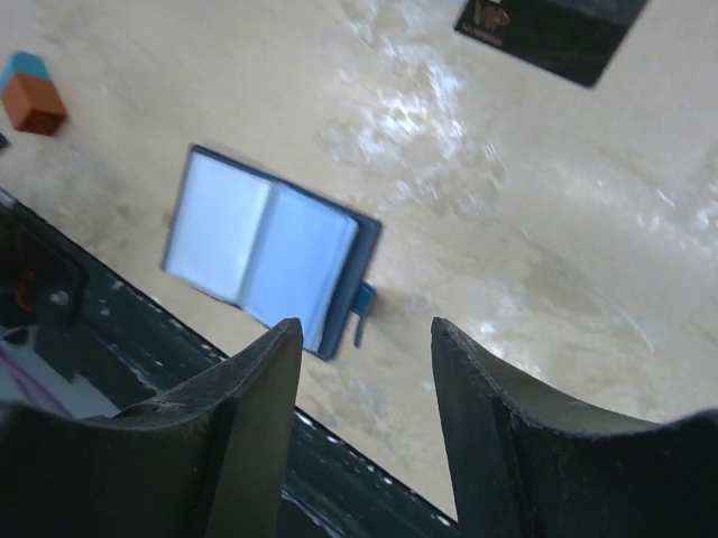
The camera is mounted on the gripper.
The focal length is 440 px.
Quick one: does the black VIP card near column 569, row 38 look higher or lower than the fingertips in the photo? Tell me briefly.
The black VIP card near column 569, row 38 is higher in the photo.

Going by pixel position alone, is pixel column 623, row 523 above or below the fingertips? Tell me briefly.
In the photo, pixel column 623, row 523 is below the fingertips.

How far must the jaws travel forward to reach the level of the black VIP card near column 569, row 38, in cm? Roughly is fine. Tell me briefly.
16 centimeters ahead.

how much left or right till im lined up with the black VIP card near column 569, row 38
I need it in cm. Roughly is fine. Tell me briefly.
That's 11 centimeters right.

